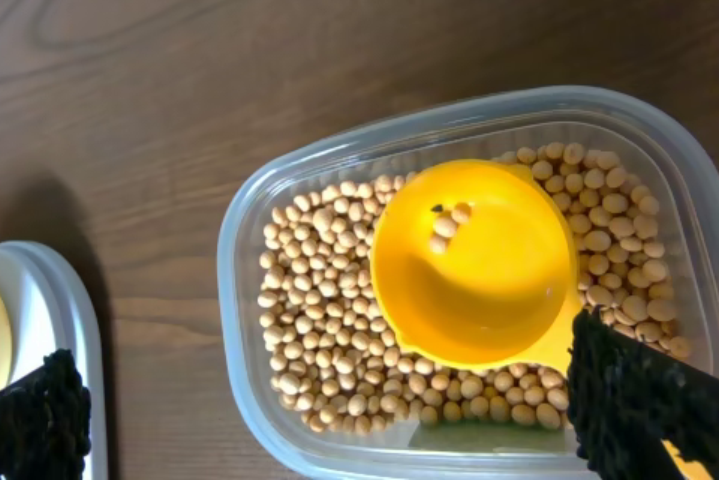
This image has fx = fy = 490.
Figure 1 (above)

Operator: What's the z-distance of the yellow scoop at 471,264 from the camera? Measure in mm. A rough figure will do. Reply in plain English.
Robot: About 176 mm from the camera.
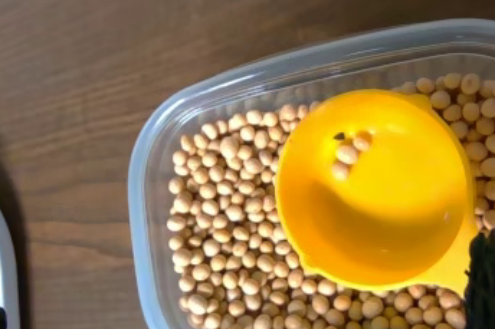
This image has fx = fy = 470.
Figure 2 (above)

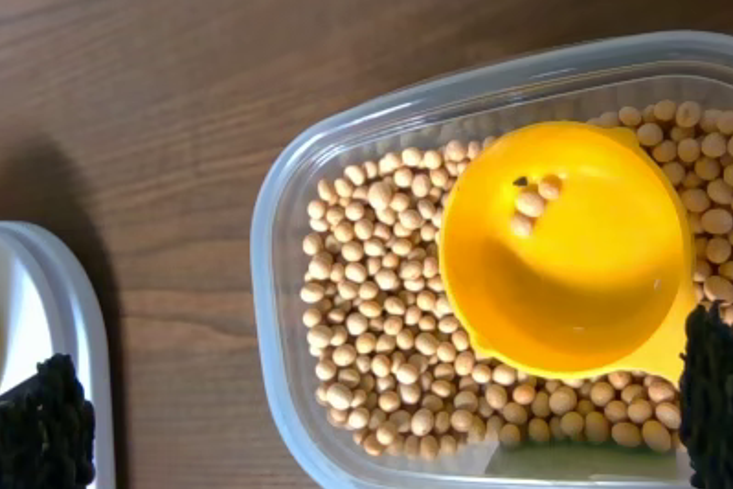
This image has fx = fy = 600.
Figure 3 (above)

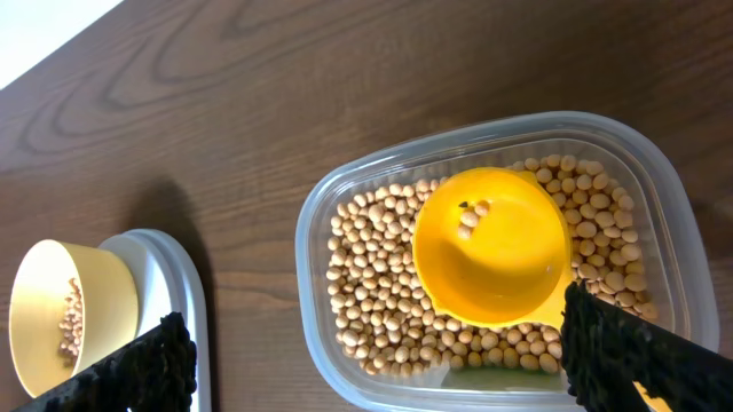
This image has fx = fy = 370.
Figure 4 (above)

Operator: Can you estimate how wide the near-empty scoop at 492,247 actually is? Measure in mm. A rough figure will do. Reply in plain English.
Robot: That'd be about 64 mm.
